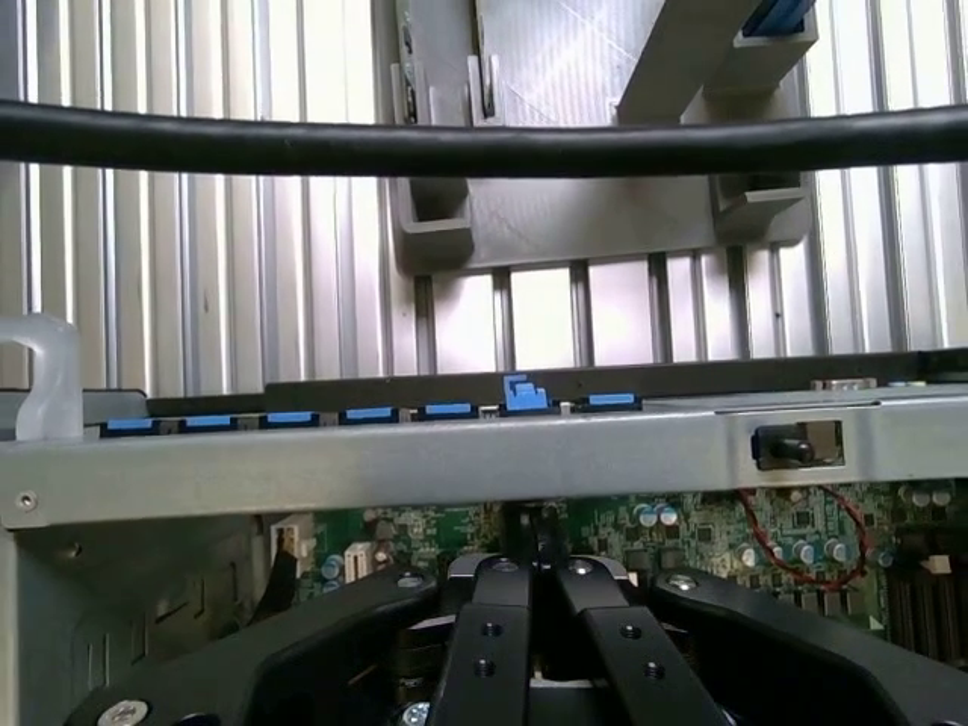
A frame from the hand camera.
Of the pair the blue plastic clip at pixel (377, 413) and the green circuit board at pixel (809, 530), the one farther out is the green circuit board.
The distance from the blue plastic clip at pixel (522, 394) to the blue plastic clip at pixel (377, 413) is 3.9 centimetres.
